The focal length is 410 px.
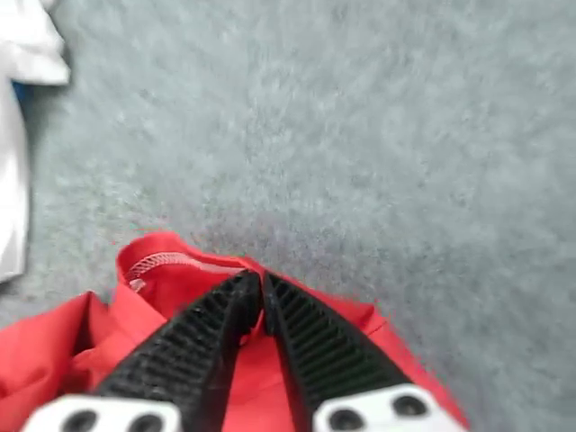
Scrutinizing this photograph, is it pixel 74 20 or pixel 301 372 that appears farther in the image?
pixel 74 20

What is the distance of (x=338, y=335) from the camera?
0.101m

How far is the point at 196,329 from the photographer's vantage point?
102 millimetres

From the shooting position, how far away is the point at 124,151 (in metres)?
0.243

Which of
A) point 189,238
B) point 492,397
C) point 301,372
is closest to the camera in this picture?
point 301,372

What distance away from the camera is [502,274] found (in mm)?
199

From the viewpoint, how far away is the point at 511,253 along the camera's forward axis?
200mm

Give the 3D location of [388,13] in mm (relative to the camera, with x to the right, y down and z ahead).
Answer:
(59, -112, 231)

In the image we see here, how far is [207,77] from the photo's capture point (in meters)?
0.242

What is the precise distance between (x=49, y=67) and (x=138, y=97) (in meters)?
0.051

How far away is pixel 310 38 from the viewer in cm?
23.6

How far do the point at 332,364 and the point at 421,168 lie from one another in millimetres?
148

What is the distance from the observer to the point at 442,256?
0.205 meters

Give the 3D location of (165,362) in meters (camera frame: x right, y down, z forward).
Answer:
(-0.026, 0.033, 0.089)

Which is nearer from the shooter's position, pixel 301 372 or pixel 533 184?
pixel 301 372

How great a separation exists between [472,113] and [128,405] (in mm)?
207

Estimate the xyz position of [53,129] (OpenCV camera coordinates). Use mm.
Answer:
(-140, -50, 250)

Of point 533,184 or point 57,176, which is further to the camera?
point 57,176

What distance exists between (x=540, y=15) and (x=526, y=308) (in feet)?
0.502

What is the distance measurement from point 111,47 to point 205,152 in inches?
3.68

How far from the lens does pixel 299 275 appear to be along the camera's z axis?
0.215 metres

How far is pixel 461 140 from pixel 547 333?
10.1 centimetres

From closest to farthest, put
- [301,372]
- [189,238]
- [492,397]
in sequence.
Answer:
1. [301,372]
2. [492,397]
3. [189,238]
